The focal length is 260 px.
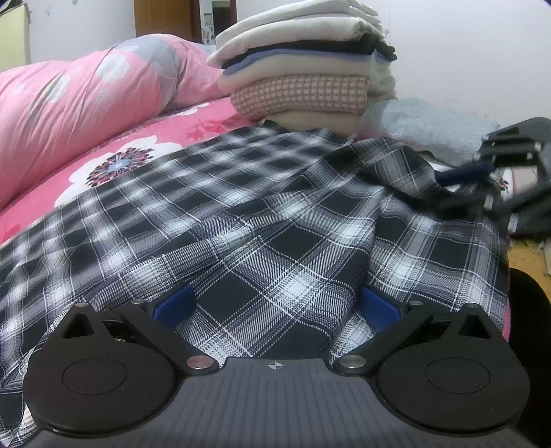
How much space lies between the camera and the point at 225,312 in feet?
0.433

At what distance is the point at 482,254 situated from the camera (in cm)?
14.3

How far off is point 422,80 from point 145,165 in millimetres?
1204

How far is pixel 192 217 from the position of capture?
0.714ft

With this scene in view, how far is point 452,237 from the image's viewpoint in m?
0.164

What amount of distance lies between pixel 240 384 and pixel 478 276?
16.2cm

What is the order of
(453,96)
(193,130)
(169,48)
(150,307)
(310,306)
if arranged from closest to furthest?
(150,307) → (310,306) → (193,130) → (169,48) → (453,96)

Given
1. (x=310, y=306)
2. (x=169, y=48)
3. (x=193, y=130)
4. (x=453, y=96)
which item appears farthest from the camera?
(x=453, y=96)

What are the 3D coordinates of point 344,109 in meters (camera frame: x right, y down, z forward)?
(0.106, -0.186, 0.373)

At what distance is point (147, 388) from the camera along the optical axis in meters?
0.046

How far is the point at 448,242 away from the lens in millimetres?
161

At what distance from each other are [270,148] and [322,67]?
16.0 cm

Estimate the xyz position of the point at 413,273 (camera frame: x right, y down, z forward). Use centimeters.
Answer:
(8.6, 3.0, 14.6)

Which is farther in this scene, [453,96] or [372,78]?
[453,96]

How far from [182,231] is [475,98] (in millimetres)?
1248

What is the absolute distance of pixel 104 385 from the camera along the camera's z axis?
43 mm

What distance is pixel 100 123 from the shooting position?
445mm

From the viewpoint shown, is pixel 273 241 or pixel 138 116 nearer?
pixel 273 241

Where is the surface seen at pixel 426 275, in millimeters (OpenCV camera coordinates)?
(95, 31, 142)

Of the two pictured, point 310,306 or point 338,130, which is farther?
point 338,130

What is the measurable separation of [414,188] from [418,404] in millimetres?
201

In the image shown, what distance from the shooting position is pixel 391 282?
0.145 metres

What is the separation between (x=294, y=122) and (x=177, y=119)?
32.0cm
